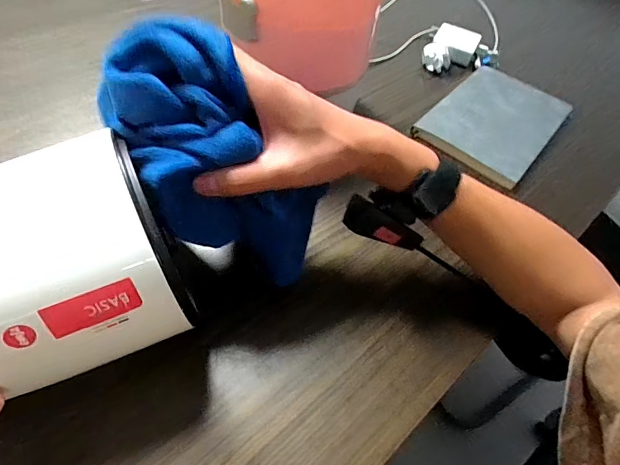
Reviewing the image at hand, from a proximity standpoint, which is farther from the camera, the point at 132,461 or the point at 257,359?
the point at 257,359

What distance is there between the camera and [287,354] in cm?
34.6

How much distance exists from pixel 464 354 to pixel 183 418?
0.246 meters

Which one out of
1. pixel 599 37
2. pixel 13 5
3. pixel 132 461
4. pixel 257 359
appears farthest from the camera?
pixel 599 37

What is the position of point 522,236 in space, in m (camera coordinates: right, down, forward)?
(0.172, 0.003, 0.327)

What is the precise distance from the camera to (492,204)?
32.7 centimetres

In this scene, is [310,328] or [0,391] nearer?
[0,391]

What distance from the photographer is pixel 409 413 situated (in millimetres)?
329

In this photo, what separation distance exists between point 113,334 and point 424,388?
249 mm

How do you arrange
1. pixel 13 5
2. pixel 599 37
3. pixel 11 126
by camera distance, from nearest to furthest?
pixel 11 126, pixel 13 5, pixel 599 37

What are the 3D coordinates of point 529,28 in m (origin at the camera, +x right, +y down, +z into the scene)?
(0.694, -0.645, 1.278)

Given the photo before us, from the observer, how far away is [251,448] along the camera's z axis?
0.302m

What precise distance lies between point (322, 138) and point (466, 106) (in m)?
0.364

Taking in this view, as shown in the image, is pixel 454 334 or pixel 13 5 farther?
pixel 13 5

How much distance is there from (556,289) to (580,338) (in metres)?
0.042

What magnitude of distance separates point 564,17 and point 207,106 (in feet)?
4.272

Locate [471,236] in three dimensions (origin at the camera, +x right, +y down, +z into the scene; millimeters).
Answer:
(137, 3, 343)

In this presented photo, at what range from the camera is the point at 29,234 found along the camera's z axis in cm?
24.8

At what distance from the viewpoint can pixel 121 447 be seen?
0.300 metres

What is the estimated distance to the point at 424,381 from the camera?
13.69 inches

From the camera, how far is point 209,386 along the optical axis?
1.075 feet

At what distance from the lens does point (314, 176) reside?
284mm

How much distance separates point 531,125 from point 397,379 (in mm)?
407
